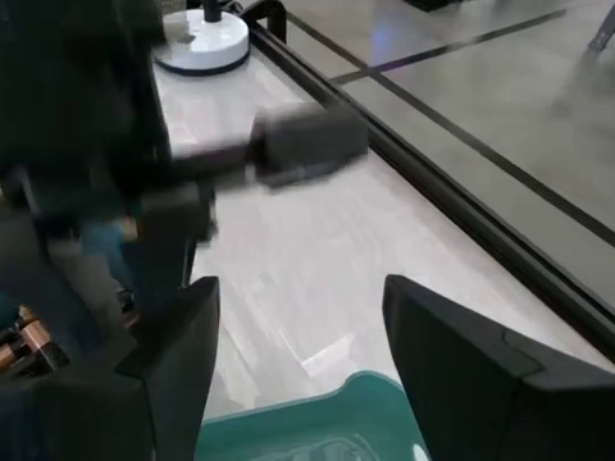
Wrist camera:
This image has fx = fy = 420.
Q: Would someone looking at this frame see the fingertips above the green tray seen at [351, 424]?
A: Yes.
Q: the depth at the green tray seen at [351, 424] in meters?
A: 0.240 m.
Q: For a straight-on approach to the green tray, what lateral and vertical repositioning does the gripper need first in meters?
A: Right 0.040 m, down 0.132 m.
